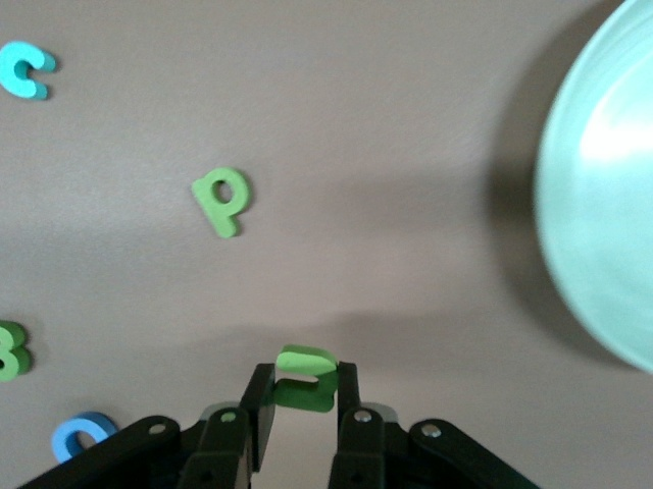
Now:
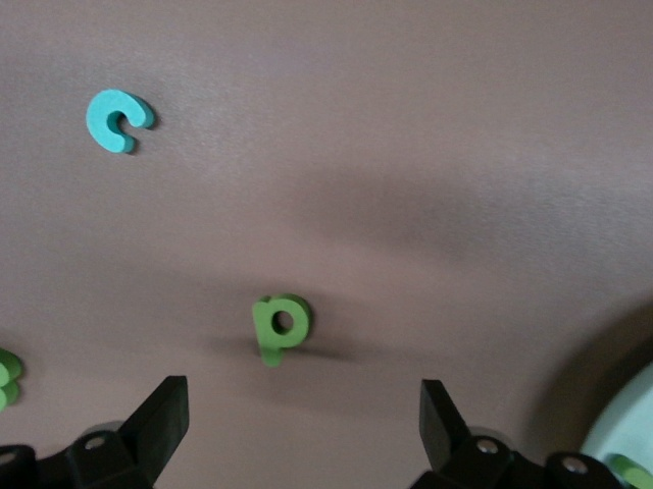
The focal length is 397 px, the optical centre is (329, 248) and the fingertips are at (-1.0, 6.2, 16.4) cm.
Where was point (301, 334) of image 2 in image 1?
[243, 197]
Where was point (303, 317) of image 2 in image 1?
[240, 181]
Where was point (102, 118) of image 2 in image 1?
[8, 66]
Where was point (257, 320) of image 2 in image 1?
[200, 197]
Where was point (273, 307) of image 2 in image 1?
[210, 179]
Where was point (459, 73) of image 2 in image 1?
out of view
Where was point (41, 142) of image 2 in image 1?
out of view
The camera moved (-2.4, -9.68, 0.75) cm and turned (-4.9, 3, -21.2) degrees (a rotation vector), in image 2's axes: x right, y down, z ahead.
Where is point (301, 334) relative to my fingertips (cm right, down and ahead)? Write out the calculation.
In image 1: (243, 197)
Lens distortion: small
Without the rotation = (243, 197) rotated by (4.9, -3, 21.2) degrees = (251, 129)
Parallax in y = 129 - 334 = -205 px
Pixels from centre = 129 - 248 = -119 px
Depth = (focal length · move down - pixels from centre · move ahead) / parallax = (397 · (-9.68) - (-119) · 0.75) / (-205) = (-3842.96 - (-89.25)) / (-205) = -3753.71 / (-205) = 18.3 cm
Right of the camera = (x - centre x) · depth / focal length = (301 - 329) · 18.3 / 397 = -1.3 cm
Down from the camera = (y - centre y) · depth / focal length = (334 - 248) · 18.3 / 397 = 4.0 cm
Offset = (right, down, depth) - fingertips = (-1.3, 4.0, 18.3) - (-1.0, 6.2, 16.4) = (-0.3, -2.2, 1.9) cm
Would closing now pinch that exact spot? no
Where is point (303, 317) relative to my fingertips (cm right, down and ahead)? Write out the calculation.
In image 1: (240, 181)
Lens distortion: small
Without the rotation = (240, 181) rotated by (4.9, -3, 21.2) degrees = (254, 113)
Parallax in y = 113 - 317 = -204 px
Pixels from centre = 113 - 248 = -135 px
Depth = (focal length · move down - pixels from centre · move ahead) / parallax = (397 · (-9.68) - (-135) · 0.75) / (-204) = (-3842.96 - (-101.25)) / (-204) = -3741.71 / (-204) = 18.3 cm
Right of the camera = (x - centre x) · depth / focal length = (303 - 329) · 18.3 / 397 = -1.2 cm
Down from the camera = (y - centre y) · depth / focal length = (317 - 248) · 18.3 / 397 = 3.2 cm
Offset = (right, down, depth) - fingertips = (-1.2, 3.2, 18.3) - (-1.0, 6.2, 16.4) = (-0.2, -3.0, 1.9) cm
Would closing now pinch that exact spot? no
